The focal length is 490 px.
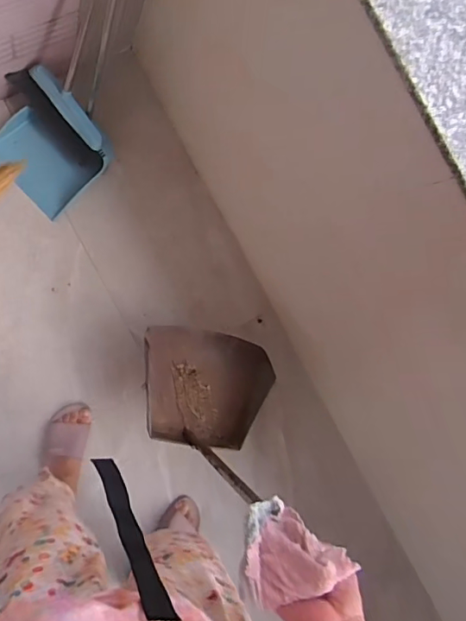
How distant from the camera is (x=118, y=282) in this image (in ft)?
3.921

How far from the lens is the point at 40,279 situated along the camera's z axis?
1.121 m

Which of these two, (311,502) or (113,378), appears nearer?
(113,378)

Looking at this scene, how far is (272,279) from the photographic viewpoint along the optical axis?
1272mm

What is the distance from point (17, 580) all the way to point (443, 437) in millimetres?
798

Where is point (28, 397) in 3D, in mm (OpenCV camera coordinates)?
(-492, 202, 1149)

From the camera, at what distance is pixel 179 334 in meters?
1.082

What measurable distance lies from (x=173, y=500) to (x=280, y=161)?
2.735ft

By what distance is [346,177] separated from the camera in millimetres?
877

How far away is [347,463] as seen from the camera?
1.424 m

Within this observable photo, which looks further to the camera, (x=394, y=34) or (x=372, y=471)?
(x=372, y=471)

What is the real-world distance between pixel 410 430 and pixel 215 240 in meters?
0.608

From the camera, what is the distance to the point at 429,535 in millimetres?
1226

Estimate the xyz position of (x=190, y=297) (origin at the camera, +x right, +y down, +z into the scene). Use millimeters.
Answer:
(-117, -41, 1255)

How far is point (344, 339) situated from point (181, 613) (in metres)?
0.777

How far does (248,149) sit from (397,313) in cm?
45.5

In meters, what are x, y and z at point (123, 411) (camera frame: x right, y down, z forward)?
(-0.275, 0.238, 1.213)

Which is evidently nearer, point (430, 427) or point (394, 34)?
point (394, 34)

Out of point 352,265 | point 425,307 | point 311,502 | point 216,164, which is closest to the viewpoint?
point 425,307

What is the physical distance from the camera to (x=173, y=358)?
3.555ft

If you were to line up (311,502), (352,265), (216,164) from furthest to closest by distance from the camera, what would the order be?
1. (311,502)
2. (216,164)
3. (352,265)

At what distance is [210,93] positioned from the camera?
104.8 cm

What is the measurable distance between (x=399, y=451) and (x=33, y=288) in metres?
0.922
